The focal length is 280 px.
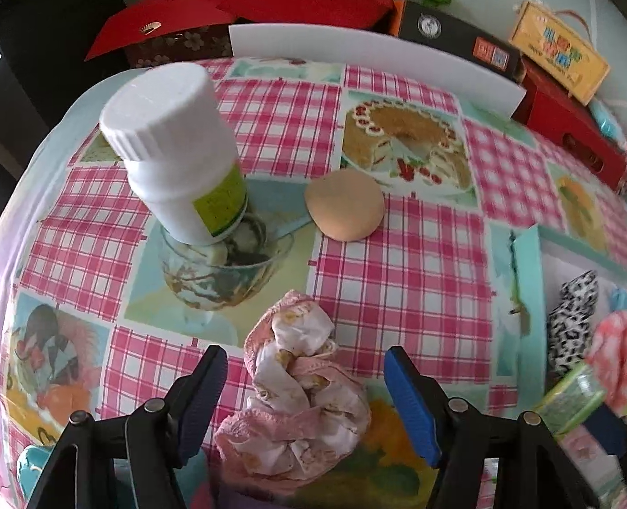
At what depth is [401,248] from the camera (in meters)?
0.174

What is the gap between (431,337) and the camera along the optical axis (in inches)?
5.89

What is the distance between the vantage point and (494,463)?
113 mm

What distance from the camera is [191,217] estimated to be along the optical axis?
5.14 inches

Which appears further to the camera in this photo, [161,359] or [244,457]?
[161,359]

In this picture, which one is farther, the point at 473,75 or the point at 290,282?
the point at 473,75

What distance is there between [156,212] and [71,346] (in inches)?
4.81

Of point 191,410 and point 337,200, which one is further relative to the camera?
point 337,200

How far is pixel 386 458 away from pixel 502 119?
36.1cm

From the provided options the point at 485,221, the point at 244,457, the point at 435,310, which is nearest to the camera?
the point at 244,457

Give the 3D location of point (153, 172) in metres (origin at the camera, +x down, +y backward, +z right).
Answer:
(-0.035, -0.097, -0.065)

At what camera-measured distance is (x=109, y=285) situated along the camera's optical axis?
0.151 m

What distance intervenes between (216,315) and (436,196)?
0.172 metres

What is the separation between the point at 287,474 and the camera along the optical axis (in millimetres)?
100

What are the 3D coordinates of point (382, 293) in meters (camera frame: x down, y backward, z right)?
(0.023, -0.159, 0.041)

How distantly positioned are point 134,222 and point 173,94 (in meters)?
0.123

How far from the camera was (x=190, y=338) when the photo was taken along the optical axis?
0.469 ft

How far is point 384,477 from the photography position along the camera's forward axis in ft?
0.375

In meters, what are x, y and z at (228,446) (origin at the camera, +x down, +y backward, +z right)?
(0.086, -0.099, -0.038)

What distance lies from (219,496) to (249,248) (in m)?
0.154

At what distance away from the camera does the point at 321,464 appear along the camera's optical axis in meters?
0.102

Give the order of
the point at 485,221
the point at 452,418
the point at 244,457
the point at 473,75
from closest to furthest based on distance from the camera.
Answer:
the point at 452,418, the point at 244,457, the point at 485,221, the point at 473,75
